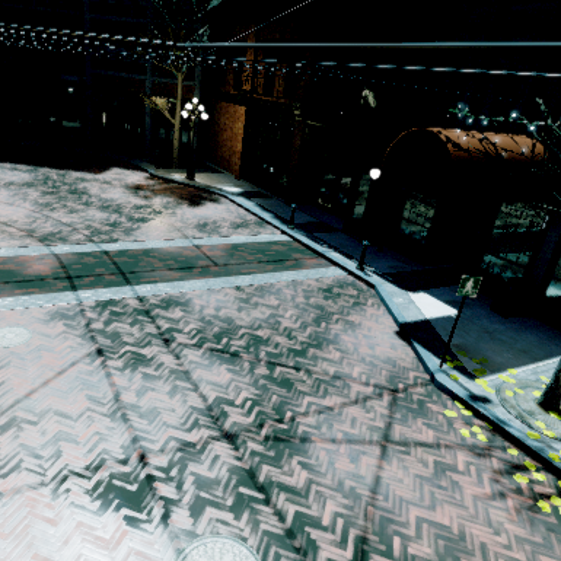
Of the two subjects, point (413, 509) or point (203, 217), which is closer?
point (413, 509)

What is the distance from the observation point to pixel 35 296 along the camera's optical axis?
9.94 meters

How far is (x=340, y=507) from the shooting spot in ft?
19.8

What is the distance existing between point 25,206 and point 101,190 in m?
3.88

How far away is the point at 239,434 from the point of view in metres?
6.98

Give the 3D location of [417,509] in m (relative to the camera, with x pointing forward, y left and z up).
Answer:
(6.24, -1.79, -3.04)

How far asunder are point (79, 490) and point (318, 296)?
7.82 metres

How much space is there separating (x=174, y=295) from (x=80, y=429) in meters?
4.88

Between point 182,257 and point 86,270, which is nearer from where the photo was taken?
point 86,270

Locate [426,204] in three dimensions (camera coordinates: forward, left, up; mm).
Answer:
(15037, -4462, 2320)

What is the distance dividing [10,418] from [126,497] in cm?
232

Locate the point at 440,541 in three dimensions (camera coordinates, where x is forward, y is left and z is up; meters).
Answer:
(5.83, -1.96, -3.23)

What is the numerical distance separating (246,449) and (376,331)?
5.09m

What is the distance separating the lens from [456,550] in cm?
576

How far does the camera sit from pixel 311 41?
18152 millimetres

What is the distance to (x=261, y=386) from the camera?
8.19 metres

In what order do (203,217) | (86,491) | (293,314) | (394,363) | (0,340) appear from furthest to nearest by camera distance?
(203,217)
(293,314)
(394,363)
(0,340)
(86,491)

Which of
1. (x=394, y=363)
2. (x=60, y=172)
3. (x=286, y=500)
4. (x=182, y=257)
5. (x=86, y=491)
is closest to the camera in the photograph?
(x=86, y=491)

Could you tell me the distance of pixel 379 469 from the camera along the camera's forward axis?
6.79 meters

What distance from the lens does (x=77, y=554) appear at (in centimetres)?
482

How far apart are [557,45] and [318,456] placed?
243 inches

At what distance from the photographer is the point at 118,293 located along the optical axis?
10668 millimetres

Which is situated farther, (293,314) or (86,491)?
(293,314)
